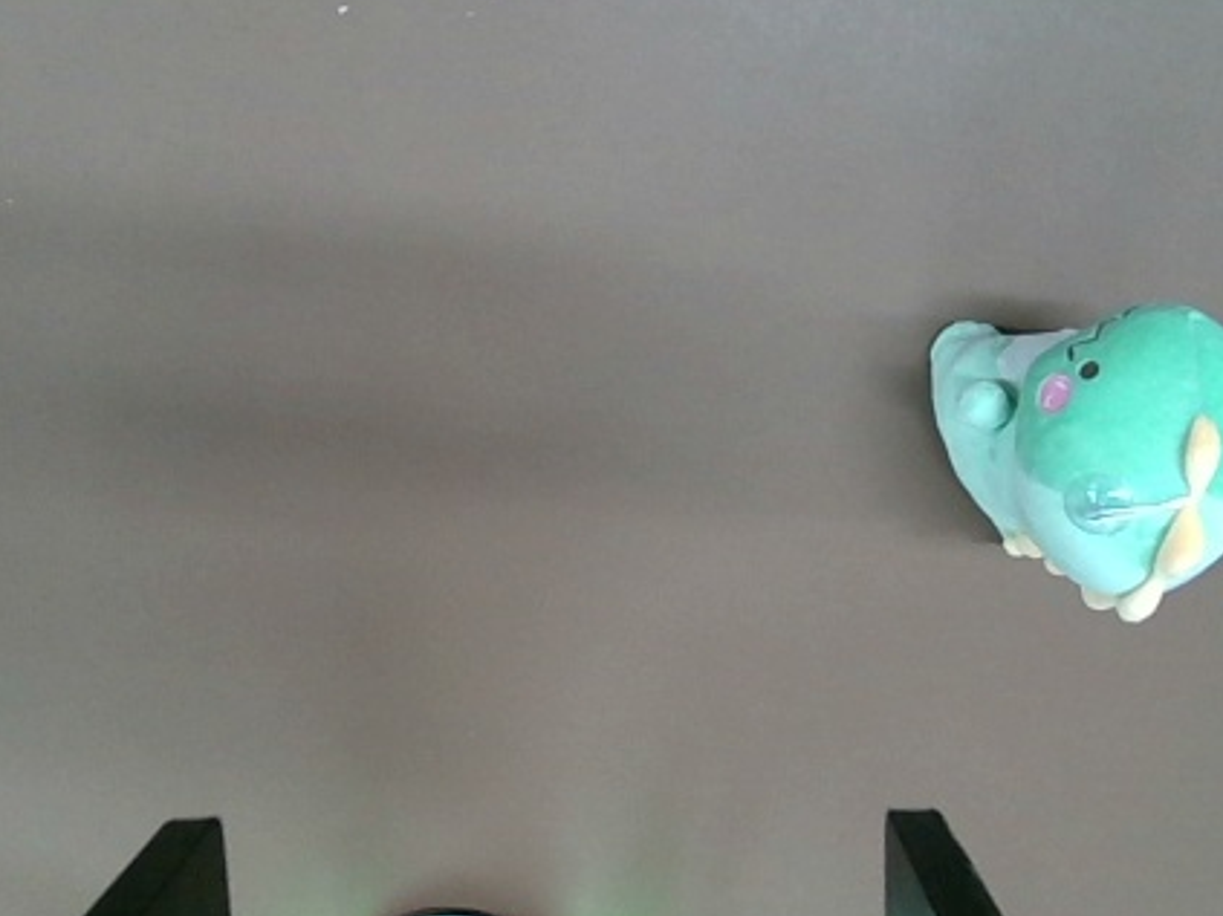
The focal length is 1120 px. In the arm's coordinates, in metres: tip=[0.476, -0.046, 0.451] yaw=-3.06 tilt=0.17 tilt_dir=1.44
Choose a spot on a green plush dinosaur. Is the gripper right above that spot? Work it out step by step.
Green plush dinosaur: at (1108, 449)
Where the gripper would land: (631, 300)
Error right in the picture ~ 0.193 m
Error up in the picture ~ -0.032 m
Picture right, in the arm's axes = (cos(yaw), sin(yaw)) = (cos(-3.06), sin(-3.06)) = (-0.997, -0.082)
Picture up, in the arm's axes = (-sin(yaw), cos(yaw)) = (0.082, -0.997)
Move = error right * picture right + error up * picture up = 0.193 * (-0.997, -0.082) + (-0.032) * (0.082, -0.997) = (-0.195, 0.016) m
New position = tip + move = (0.476, -0.046) + (-0.195, 0.016) = (0.281, -0.030) m
Length of the move = sqrt((-0.195)**2 + 0.016**2) = 0.196 m
Lined up (within 0.02 m)? 0.196 >= 0.02, so no
